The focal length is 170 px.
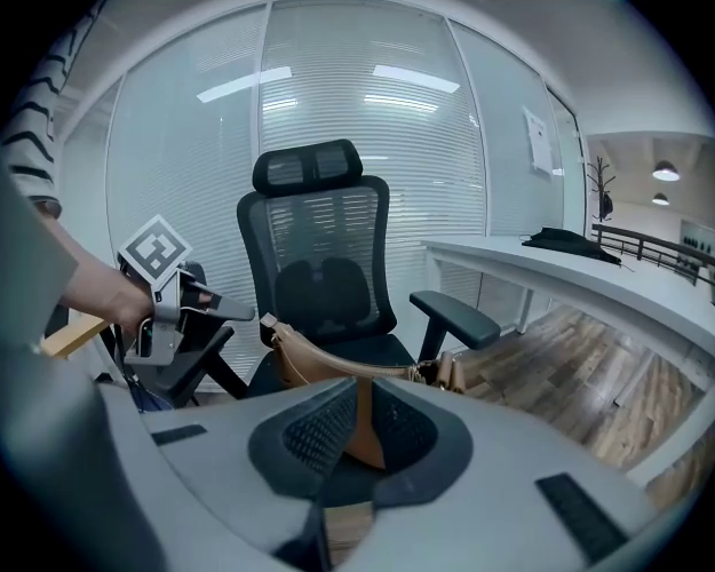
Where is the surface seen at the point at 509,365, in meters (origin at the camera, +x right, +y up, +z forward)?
(0.955, -0.494, 0.811)

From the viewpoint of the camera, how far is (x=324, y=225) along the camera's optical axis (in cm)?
55.1

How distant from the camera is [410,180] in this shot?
0.67 metres

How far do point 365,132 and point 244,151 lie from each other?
0.51 m

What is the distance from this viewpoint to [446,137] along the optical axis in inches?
24.69

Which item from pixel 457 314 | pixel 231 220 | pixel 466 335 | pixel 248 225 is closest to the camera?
pixel 466 335

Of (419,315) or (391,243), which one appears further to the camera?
(419,315)

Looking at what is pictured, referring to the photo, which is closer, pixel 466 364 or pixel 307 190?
pixel 307 190

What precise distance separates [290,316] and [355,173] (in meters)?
0.53

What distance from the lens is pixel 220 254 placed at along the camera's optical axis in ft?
2.07

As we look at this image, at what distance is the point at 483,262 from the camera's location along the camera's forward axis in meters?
0.42

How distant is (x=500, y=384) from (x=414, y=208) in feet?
3.46

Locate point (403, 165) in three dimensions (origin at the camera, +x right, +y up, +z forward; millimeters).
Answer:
(195, 522, 649)

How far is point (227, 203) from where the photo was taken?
1.910ft

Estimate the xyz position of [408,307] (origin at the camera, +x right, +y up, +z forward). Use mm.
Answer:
(259, -106, 843)

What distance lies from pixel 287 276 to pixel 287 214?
210 mm

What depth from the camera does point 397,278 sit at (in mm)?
792

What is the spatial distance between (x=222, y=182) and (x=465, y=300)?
133.4cm

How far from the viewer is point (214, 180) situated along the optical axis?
21.37 inches

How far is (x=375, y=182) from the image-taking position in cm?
54.4

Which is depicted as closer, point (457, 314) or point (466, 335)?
point (466, 335)

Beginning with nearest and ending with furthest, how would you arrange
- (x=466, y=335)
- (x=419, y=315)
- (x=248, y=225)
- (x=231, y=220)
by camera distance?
(x=466, y=335), (x=248, y=225), (x=231, y=220), (x=419, y=315)

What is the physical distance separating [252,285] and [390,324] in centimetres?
60.0
